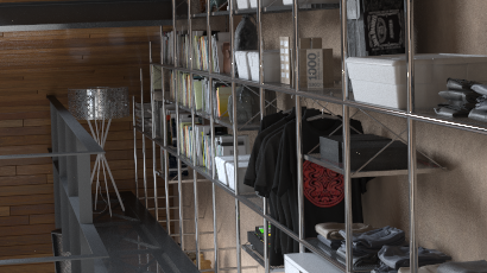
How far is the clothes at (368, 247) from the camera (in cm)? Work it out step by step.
Opposite edges: (338, 250), (405, 242)
Physical size ≈ 24.0 cm
Size in the image = √((405 - 338)² + (250 - 242)²) = 67 px
Focal length ≈ 1050 px
Distance = focal length · physical size / size in the image = 1050 · 24.0 / 67 = 376.1 cm
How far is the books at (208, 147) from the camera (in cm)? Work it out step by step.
Opposite edges: (210, 125), (204, 167)
Physical size ≈ 25.8 cm
Size in the image = √((210 - 204)² + (167 - 125)²) = 42 px
Distance = focal length · physical size / size in the image = 1050 · 25.8 / 42 = 645.0 cm
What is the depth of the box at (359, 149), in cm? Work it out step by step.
Opposite edges: (319, 141), (391, 141)
Physical size ≈ 26.9 cm
Size in the image = 391 - 319 = 72 px
Distance = focal length · physical size / size in the image = 1050 · 26.9 / 72 = 392.3 cm
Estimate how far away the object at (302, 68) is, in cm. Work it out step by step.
Opposite edges: (303, 37), (303, 89)
Physical size ≈ 22.2 cm
Size in the image = 89 - 37 = 52 px
Distance = focal length · physical size / size in the image = 1050 · 22.2 / 52 = 448.3 cm
